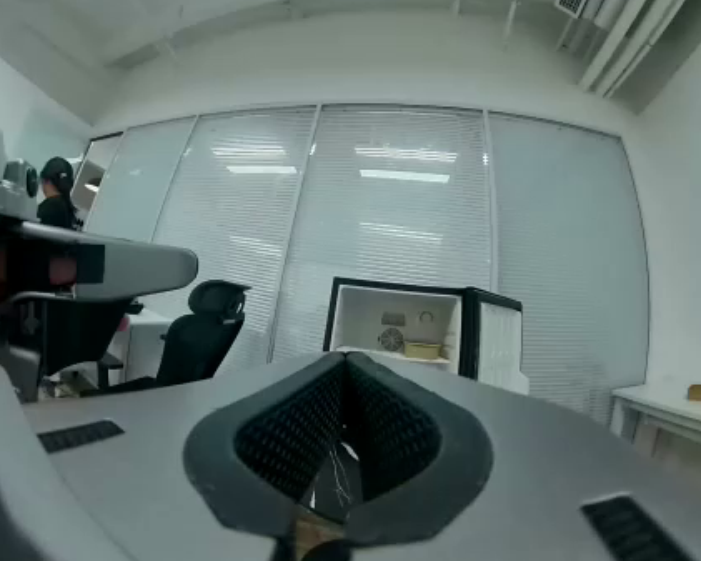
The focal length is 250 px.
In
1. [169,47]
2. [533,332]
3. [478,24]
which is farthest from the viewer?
[169,47]

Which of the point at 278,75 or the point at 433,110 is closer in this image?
the point at 433,110

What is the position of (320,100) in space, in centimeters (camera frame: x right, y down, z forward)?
(-20.7, -123.7, 146.1)

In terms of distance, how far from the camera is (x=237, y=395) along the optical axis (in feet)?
0.229

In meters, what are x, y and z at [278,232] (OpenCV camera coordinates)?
(-0.421, -0.276, 1.421)

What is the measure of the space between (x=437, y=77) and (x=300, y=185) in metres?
1.231

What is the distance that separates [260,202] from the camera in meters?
1.465

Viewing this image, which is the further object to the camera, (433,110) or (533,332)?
(433,110)

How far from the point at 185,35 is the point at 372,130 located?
105.61 inches

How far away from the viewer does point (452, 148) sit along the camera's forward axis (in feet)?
4.296

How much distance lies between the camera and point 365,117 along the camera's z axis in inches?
55.89

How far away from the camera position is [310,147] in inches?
57.12

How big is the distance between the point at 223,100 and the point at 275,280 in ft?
5.292

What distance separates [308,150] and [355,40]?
113.8 centimetres

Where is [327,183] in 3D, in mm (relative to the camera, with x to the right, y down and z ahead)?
(-138, -568, 1407)

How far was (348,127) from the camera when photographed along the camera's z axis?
1.430 meters

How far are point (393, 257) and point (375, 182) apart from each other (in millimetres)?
452

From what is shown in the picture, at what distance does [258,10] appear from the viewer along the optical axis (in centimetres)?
151.4

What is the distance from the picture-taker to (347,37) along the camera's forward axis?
149.5cm

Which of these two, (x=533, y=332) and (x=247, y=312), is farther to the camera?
(x=247, y=312)

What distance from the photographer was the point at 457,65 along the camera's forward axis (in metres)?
1.329

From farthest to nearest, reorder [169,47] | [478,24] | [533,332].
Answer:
[169,47] > [478,24] > [533,332]

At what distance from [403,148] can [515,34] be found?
1594 millimetres
